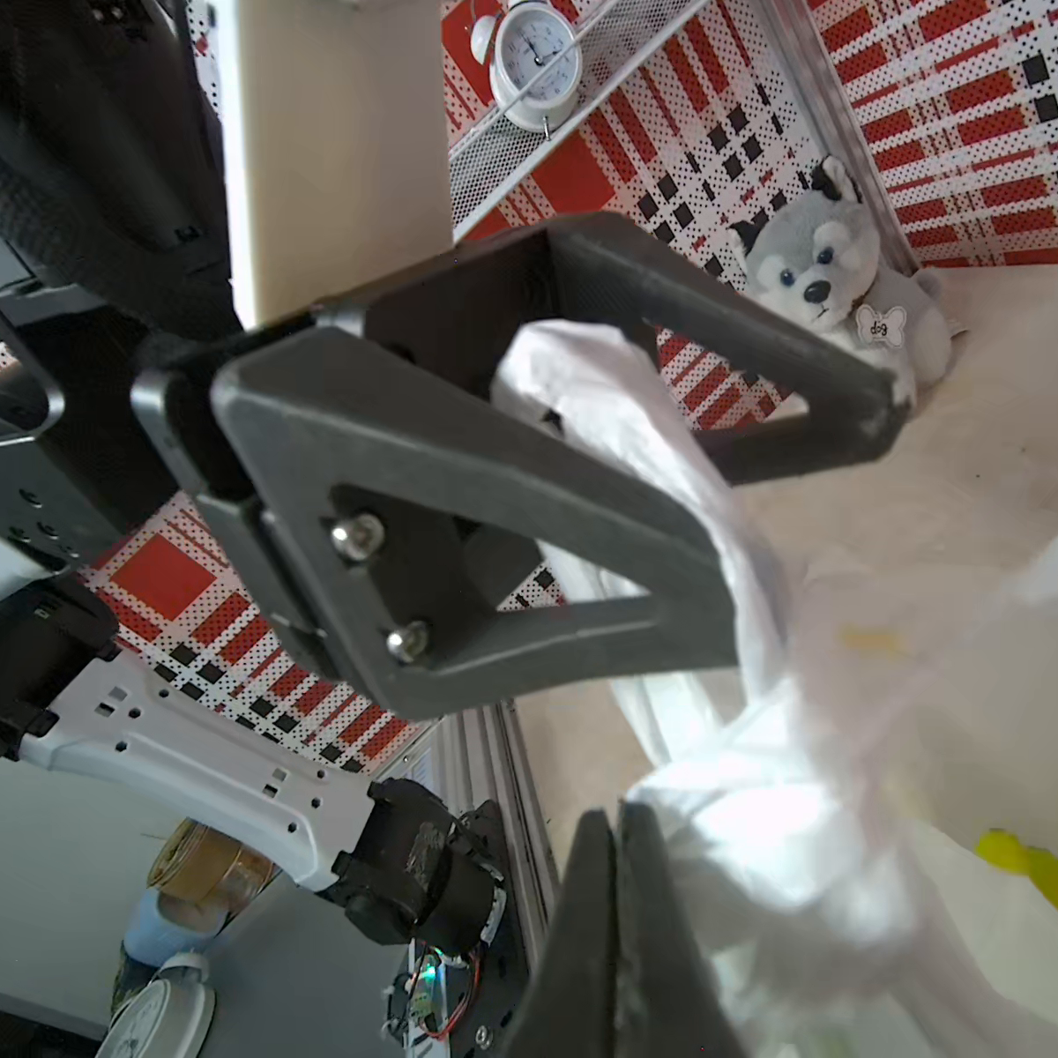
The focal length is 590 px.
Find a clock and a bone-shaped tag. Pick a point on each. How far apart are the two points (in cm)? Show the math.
Clock: at (526, 49), depth ~ 51.1 cm
Bone-shaped tag: at (879, 324), depth ~ 54.1 cm
Gap across the image ~ 38.2 cm
Depth gap = 54.1 - 51.1 = 3.0 cm
Total distance = sqrt(gap across the image**2 + depth gap**2) = sqrt(38.2**2 + 3.0**2) = 38.3 cm
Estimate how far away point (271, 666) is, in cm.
69.8
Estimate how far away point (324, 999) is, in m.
0.560
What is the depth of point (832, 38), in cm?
64.2
